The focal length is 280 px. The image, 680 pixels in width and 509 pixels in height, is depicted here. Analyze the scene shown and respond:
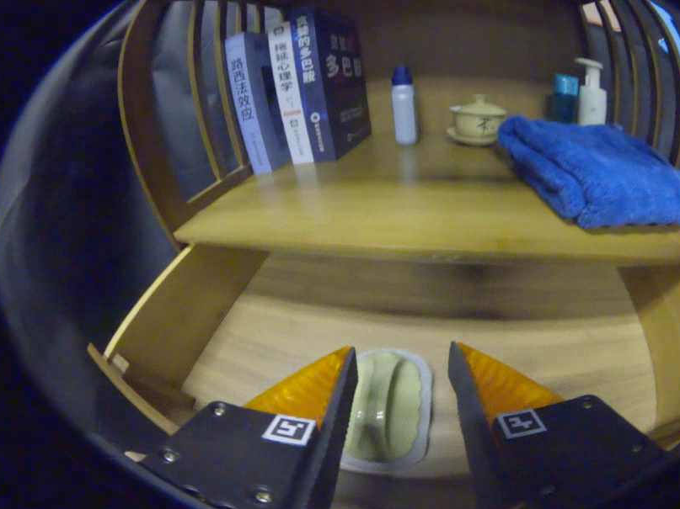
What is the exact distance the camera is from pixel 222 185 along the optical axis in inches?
12.91

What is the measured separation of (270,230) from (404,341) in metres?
0.161

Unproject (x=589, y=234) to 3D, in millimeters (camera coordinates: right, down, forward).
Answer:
(173, -15, 135)

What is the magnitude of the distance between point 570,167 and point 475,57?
0.339 meters

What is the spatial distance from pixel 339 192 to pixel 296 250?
0.091m

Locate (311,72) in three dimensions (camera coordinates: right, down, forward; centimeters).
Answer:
(-5.1, -25.3, 27.0)

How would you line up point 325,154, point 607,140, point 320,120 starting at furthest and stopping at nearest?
point 325,154, point 320,120, point 607,140

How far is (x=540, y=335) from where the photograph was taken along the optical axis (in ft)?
0.633

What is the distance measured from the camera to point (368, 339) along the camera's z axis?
0.246 metres

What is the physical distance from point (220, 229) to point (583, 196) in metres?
0.307

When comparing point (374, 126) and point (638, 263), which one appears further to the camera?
point (374, 126)

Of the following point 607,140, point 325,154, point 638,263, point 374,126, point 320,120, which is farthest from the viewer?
point 374,126

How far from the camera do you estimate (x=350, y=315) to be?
0.277 metres

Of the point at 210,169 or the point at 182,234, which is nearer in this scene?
the point at 182,234

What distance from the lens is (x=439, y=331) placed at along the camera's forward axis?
0.766 ft

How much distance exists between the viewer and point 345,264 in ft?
1.129

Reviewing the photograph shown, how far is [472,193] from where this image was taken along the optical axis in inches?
8.33

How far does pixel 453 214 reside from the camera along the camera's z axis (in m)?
0.190

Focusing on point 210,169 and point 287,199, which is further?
point 210,169

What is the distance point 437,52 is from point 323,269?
0.433 metres

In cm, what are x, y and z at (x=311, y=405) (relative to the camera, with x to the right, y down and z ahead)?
(-1.4, 6.5, 9.0)

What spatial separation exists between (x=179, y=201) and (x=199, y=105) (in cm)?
13.3

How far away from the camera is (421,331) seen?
23.8cm
